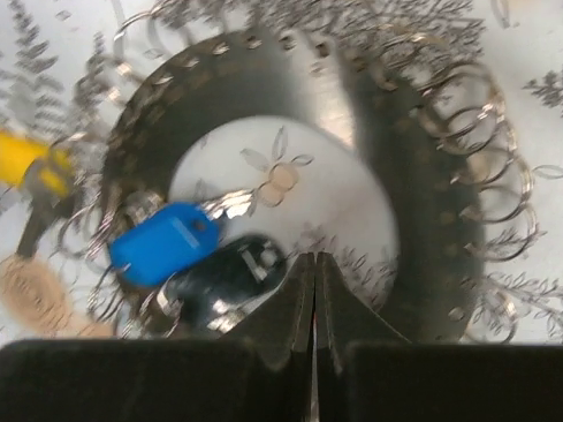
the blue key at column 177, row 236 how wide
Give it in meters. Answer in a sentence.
A grasp on the blue key at column 177, row 236 requires a jaw opening of about 0.022 meters.
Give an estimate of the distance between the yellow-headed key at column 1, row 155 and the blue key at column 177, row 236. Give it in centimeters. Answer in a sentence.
The actual distance between the yellow-headed key at column 1, row 155 and the blue key at column 177, row 236 is close to 8.7 centimeters.
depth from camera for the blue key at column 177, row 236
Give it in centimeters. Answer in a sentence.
Looking through the camera, the blue key at column 177, row 236 is about 15.6 centimeters away.
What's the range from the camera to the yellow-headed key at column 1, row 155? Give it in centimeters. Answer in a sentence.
The yellow-headed key at column 1, row 155 lies at roughly 17.9 centimeters from the camera.
